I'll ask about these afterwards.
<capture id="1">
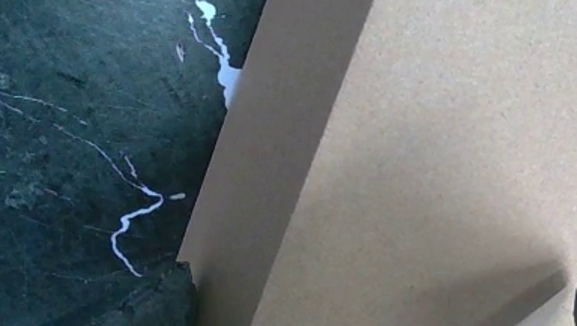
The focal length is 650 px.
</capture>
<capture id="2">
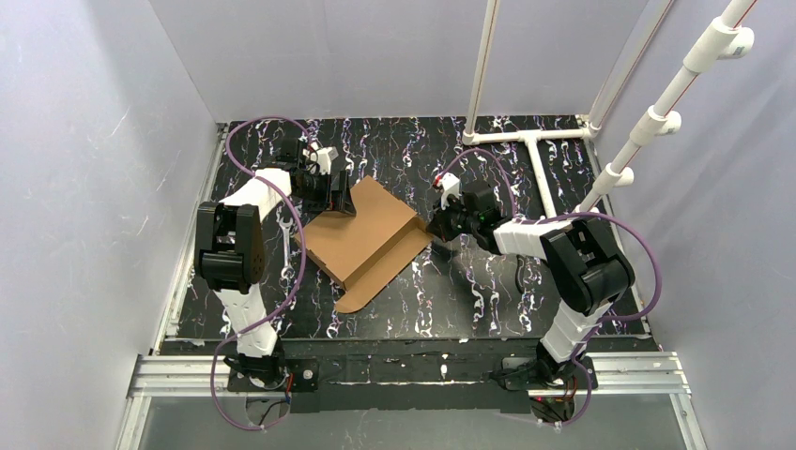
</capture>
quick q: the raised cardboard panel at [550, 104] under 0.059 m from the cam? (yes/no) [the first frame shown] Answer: no
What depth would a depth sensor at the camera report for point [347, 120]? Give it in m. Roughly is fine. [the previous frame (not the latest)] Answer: I'd say 0.12 m.
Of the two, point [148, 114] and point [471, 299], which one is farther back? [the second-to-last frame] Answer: Point [148, 114] is the farther one.
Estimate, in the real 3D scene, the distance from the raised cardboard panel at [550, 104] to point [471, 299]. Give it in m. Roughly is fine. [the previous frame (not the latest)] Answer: Roughly 0.05 m.
